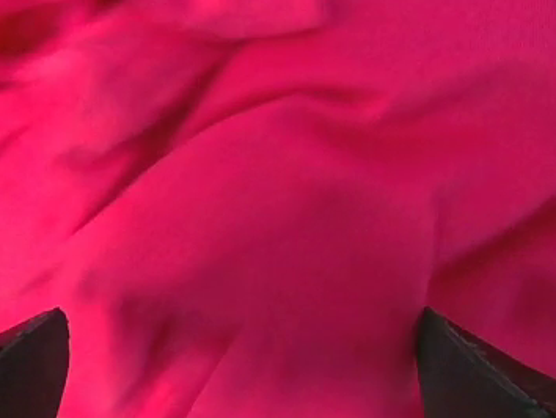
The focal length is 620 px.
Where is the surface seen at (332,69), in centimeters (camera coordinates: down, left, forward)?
(-3.3, -1.3, 14.9)

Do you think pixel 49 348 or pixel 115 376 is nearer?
pixel 49 348

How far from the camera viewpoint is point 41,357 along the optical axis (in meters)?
0.128

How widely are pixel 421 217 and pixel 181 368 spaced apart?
0.073m

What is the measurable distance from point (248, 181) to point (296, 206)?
0.49 inches

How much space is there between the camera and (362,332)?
150 mm

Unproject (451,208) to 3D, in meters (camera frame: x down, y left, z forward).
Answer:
(0.000, -0.041, 0.149)

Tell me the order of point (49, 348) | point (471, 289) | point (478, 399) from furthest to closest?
point (471, 289) → point (49, 348) → point (478, 399)

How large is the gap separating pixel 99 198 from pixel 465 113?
0.096 meters

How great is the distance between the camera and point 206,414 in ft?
0.516

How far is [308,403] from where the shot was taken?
15.4 centimetres

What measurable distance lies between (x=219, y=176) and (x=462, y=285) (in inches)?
2.58

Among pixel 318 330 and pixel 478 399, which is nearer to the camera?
pixel 478 399

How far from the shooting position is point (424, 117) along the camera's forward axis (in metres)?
0.150

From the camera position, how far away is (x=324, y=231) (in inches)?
5.80

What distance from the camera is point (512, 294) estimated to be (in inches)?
6.02

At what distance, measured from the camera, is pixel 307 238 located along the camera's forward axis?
0.148 metres

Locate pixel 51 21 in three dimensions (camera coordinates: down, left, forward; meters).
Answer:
(-0.050, 0.061, 0.166)

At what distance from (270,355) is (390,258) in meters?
0.038

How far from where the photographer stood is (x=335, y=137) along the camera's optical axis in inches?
5.88

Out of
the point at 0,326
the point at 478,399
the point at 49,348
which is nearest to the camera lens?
the point at 478,399

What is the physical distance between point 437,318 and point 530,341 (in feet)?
0.107
